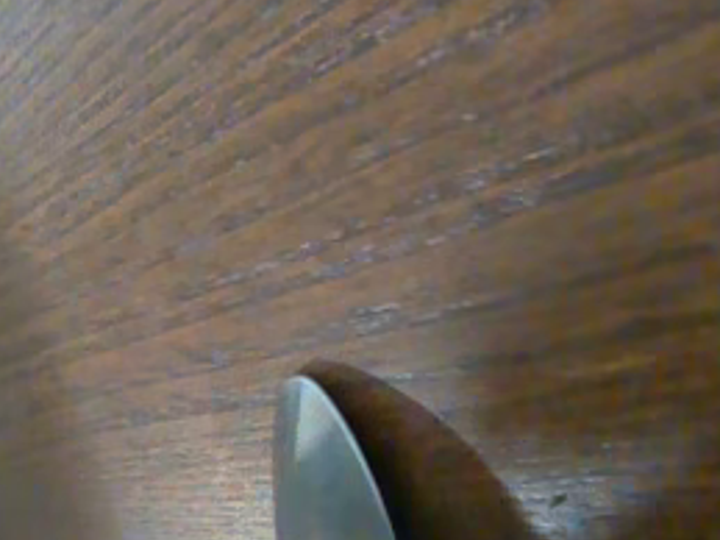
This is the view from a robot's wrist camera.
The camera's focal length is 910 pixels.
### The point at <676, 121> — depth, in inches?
~2.7 inches

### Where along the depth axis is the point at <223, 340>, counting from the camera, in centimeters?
~11.5 centimeters

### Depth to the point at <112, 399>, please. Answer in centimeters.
~14.1 centimeters

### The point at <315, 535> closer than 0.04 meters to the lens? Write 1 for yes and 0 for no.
0

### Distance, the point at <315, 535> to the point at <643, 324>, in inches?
~2.0 inches

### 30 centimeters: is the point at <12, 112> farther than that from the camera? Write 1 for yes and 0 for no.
0

